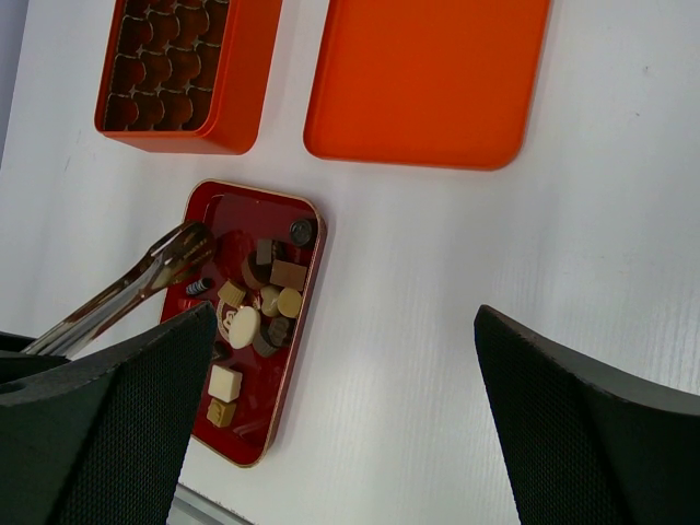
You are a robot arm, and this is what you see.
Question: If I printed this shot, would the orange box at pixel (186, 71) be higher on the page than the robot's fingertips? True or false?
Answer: true

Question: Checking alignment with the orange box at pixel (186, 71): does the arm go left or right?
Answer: left

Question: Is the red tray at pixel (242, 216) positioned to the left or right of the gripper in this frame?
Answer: left

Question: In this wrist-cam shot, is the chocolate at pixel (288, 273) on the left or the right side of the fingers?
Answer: left

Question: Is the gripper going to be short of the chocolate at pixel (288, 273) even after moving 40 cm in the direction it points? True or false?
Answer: false

